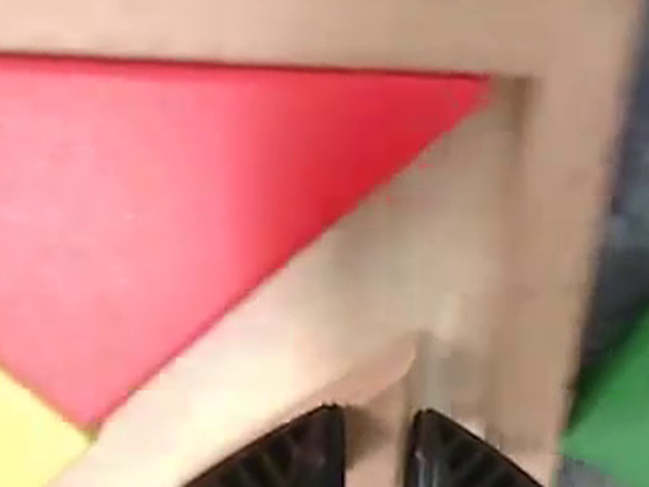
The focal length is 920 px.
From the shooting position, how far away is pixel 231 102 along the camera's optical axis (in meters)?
0.105

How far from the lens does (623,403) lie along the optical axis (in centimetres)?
12.1

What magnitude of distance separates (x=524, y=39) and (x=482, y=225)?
2.6cm

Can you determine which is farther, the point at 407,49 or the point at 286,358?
the point at 286,358

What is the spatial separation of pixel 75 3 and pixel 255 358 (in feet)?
0.172

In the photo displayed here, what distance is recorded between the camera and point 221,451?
136 mm

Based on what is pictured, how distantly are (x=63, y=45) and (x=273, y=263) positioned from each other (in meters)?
0.034

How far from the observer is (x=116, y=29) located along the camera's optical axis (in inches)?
4.07

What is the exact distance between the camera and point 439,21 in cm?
10.1

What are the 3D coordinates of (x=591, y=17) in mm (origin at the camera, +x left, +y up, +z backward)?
(-29, 25, -100)

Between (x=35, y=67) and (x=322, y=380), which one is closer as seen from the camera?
(x=35, y=67)

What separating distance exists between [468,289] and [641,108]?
0.104 ft

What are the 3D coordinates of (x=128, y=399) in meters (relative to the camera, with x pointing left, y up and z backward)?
(0.026, -0.021, -0.125)

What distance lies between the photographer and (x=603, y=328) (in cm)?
12.5

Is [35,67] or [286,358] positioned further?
[286,358]

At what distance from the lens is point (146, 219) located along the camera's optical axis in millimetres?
112

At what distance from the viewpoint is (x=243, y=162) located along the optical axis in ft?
0.355

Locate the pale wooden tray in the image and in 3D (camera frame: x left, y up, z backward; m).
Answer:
(579, 213), at (-0.031, 0.004, -0.110)
